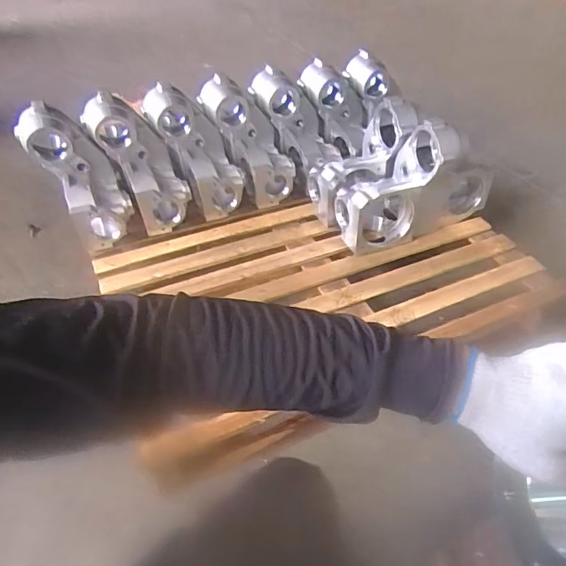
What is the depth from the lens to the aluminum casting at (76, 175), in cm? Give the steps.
Opposite edges: (31, 103), (120, 239)
True span across the line of sight: about 44.1 cm
Span in pixels = sqrt((120 - 31)^2 + (239 - 103)^2) = 163 px
Focal length: about 470 px
Distance = focal length * true span / span in pixels = 470 * 44.1 / 163 = 127.2 cm
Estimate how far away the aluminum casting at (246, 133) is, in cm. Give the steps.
Opposite edges: (214, 74), (283, 200)
True span across the line of sight: about 44.0 cm
Span in pixels = sqrt((283 - 214)^2 + (200 - 74)^2) = 144 px
Distance = focal length * true span / span in pixels = 470 * 44.0 / 144 = 143.6 cm
